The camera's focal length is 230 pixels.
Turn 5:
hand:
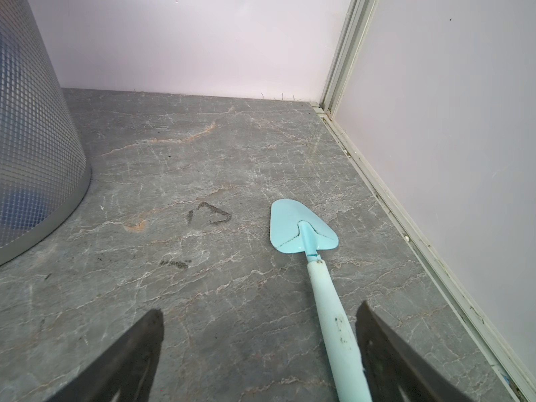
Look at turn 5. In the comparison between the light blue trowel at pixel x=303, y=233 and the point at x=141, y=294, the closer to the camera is the point at x=141, y=294.
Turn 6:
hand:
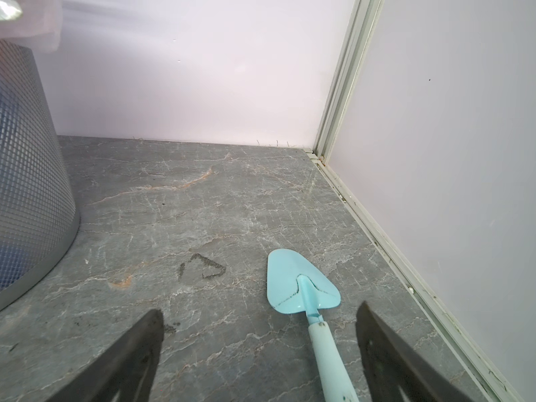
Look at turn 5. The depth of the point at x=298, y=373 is 17.8 cm.
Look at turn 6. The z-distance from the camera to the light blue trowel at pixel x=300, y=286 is 22.0 cm.
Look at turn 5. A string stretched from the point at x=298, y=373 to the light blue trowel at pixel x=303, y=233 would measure 10.8 cm.
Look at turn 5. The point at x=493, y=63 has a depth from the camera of 25.9 cm.
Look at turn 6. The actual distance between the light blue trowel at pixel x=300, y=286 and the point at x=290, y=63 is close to 41.8 cm.
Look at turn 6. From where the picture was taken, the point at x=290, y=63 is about 46.0 cm away.
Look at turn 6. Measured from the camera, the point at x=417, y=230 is 35.3 cm away.
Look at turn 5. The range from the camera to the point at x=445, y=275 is 28.9 cm.
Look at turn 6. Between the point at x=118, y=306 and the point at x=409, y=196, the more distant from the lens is the point at x=409, y=196.
